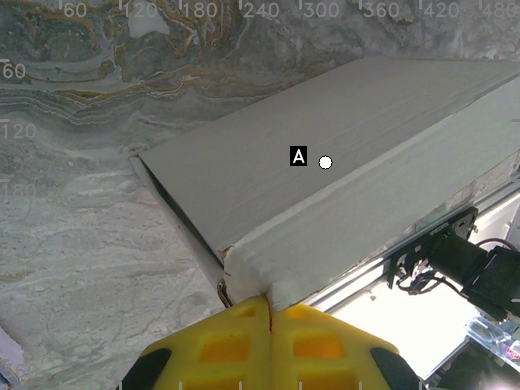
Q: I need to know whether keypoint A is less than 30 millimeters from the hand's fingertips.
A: Nope
